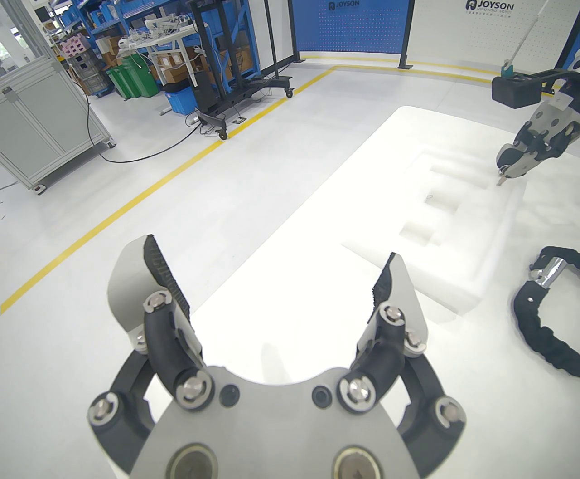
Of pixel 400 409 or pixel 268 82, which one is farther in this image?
pixel 268 82

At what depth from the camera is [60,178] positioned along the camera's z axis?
206.9cm

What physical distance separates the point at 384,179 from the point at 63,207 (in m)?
2.39

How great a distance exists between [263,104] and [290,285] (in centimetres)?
257.5

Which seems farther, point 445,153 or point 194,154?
point 194,154

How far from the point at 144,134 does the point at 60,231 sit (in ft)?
4.52

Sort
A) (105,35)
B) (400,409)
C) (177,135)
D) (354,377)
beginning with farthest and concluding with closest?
(105,35)
(177,135)
(400,409)
(354,377)

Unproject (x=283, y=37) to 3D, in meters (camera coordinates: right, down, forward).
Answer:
(0.088, -2.834, 2.844)

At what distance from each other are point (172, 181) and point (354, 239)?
1.69 metres

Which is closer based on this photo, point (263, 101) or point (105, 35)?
point (263, 101)

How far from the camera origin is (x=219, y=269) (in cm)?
111.2

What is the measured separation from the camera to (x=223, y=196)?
1462 mm

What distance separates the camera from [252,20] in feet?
7.77

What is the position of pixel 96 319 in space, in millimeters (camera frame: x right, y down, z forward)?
(-907, 381, 1046)

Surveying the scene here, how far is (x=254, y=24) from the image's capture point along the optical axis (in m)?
2.42

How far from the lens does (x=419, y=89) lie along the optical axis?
2.04m

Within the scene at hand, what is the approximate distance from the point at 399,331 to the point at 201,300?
105.0 cm

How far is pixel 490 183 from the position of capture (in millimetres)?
373

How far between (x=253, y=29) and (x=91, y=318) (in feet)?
10.82

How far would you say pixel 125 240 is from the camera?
1353mm

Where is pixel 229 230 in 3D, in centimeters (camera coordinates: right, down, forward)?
(-27.6, -7.5, 126.2)

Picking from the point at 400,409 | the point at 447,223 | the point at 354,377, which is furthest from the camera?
the point at 447,223

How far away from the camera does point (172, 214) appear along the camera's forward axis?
1433mm
